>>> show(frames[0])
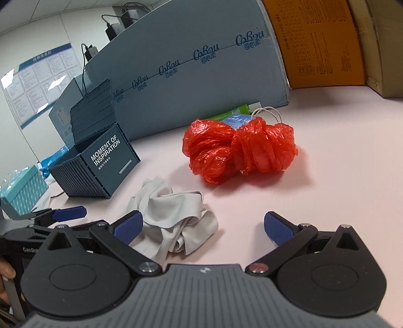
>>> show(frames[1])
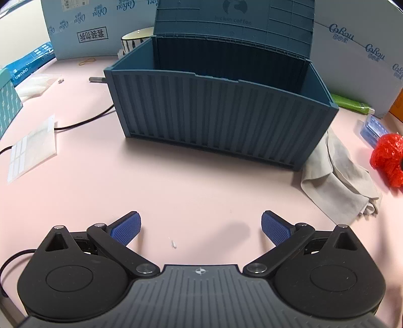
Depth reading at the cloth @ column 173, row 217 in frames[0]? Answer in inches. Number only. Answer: 6.6
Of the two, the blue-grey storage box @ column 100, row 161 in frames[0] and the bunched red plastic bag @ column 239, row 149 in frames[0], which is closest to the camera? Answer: bunched red plastic bag
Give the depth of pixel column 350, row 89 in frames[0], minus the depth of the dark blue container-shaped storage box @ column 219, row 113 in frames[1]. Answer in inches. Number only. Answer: 5.1
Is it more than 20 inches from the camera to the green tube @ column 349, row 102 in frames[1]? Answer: no
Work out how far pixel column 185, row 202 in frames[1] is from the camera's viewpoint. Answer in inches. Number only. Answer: 6.9
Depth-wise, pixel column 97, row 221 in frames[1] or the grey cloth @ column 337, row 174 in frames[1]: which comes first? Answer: pixel column 97, row 221 in frames[1]
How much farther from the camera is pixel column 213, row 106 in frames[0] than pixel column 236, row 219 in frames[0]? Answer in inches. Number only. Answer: 8.4
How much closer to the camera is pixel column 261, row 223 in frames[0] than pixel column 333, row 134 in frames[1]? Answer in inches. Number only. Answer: 3.0
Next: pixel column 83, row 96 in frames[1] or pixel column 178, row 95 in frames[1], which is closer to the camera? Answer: pixel column 178, row 95 in frames[1]
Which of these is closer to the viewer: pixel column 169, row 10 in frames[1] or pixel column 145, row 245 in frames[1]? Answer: pixel column 145, row 245 in frames[1]
